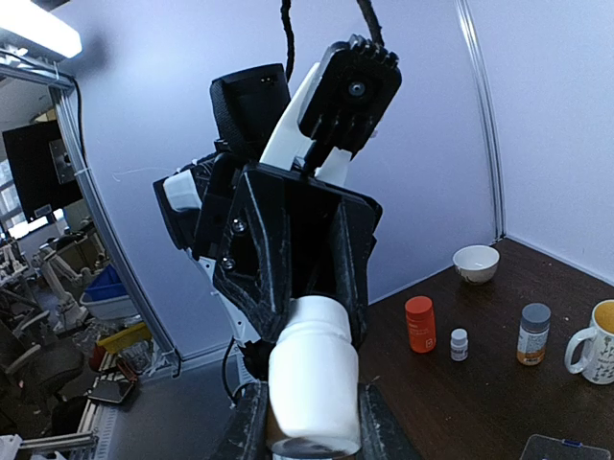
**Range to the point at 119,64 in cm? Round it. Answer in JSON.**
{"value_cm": 54}

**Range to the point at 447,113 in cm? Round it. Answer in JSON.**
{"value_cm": 78}

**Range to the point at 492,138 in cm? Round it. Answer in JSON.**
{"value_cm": 82}

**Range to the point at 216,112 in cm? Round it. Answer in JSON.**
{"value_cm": 24}

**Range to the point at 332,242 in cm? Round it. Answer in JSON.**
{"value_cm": 16}

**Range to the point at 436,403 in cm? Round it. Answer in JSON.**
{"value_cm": 47}

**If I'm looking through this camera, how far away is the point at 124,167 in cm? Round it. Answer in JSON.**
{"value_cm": 61}

